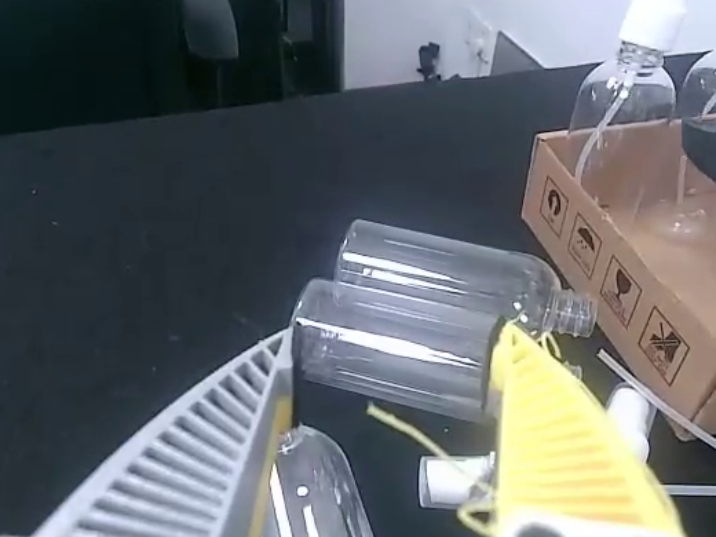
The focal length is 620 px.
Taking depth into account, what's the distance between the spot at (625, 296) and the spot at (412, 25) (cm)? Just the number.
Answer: 135
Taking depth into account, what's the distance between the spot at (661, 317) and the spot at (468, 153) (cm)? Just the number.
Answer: 22
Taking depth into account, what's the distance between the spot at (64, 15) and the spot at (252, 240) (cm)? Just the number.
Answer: 41
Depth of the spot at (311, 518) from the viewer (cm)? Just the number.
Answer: 23
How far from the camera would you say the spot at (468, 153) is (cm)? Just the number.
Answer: 46
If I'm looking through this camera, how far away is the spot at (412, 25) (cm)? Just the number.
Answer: 150
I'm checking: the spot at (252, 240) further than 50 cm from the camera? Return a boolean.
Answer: false
